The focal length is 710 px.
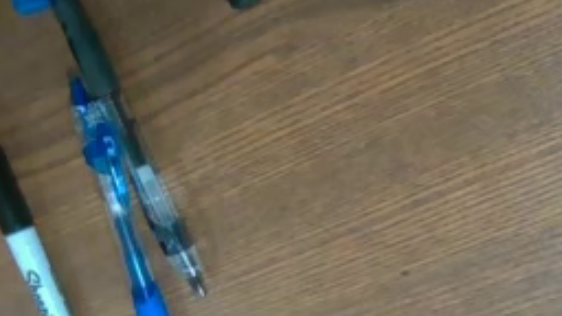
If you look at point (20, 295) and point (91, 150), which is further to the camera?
point (20, 295)

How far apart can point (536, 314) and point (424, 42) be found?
112 millimetres

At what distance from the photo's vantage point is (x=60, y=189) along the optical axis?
0.312 m

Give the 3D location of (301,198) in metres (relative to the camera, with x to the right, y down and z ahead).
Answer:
(0.009, 0.016, 0.282)

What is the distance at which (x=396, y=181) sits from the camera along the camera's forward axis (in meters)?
0.269

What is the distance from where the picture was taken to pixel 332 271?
0.934ft

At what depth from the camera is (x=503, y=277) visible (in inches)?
10.45

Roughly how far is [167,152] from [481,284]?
0.134 metres

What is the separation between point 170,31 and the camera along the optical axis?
0.282 meters

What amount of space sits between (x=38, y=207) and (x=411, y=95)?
0.167m

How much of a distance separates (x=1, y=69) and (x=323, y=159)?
5.55 inches

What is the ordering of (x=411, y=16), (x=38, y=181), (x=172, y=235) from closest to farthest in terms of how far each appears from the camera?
(x=411, y=16) < (x=172, y=235) < (x=38, y=181)

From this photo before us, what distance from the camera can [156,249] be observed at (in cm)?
30.4

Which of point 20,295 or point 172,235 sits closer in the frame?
point 172,235

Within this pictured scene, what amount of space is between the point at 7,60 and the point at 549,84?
217 millimetres

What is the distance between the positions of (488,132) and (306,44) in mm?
75

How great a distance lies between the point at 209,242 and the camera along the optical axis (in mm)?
297

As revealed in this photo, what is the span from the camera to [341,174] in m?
0.275

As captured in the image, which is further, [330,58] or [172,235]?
[172,235]

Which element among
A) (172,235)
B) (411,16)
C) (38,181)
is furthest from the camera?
(38,181)

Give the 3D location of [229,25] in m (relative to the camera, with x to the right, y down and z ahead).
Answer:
(-0.019, -0.051, 0.275)

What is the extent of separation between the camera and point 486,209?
0.262 metres

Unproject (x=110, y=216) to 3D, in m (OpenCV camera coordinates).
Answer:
(-0.070, 0.024, 0.308)
